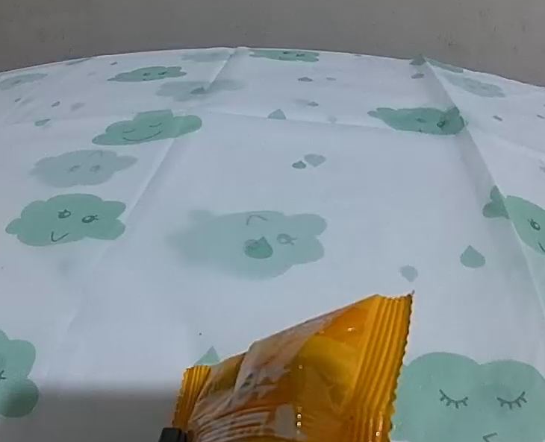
As seen in the photo, which lies farther from the camera: the spot at <266, 282> or the orange snack packet near <310, 401>?

spot at <266, 282>

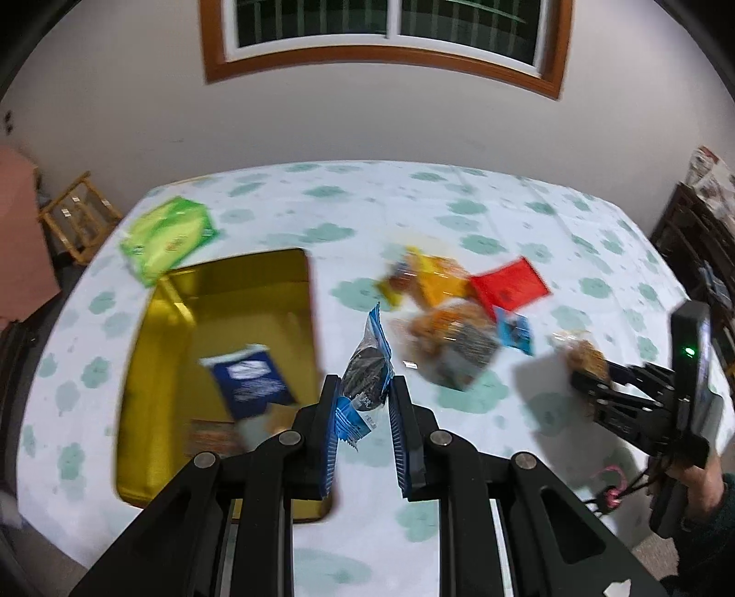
As seen in the photo, which lies farther from the camera: the spot at <336, 309> or the table near <505, 220>?

table near <505, 220>

